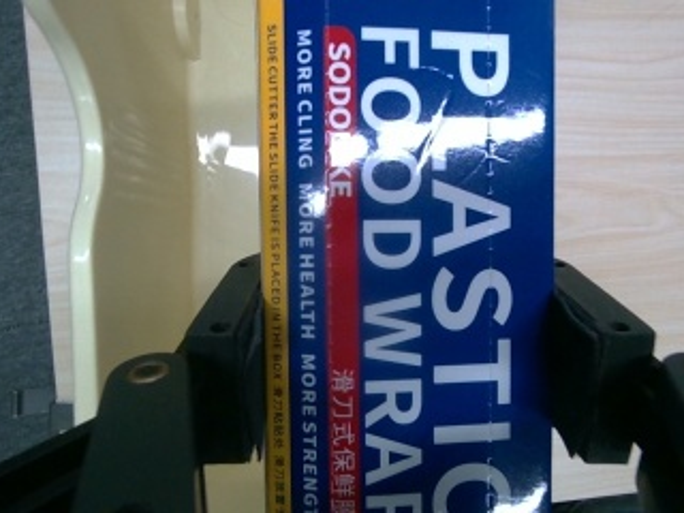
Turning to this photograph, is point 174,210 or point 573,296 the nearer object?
point 573,296

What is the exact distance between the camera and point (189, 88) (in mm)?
341

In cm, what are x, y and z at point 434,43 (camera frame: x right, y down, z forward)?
(1.7, -3.8, 8.2)

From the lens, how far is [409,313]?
0.08 meters

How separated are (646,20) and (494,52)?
0.39 metres

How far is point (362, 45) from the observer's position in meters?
0.08

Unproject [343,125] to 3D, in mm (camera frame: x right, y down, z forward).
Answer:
(0, -23, 82)

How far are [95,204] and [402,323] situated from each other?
17.0 cm

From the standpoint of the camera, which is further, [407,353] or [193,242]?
[193,242]

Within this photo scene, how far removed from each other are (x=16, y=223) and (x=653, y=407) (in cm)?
111.2

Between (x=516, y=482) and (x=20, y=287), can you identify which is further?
(x=20, y=287)

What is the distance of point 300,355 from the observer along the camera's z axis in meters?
0.08

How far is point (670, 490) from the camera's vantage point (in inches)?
2.48

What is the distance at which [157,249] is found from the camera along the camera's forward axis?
27.5 cm

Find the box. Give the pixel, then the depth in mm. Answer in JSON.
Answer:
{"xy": [422, 257], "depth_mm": 84}

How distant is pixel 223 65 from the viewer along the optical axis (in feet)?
1.13

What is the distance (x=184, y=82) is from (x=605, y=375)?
340mm

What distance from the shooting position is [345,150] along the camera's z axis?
83mm
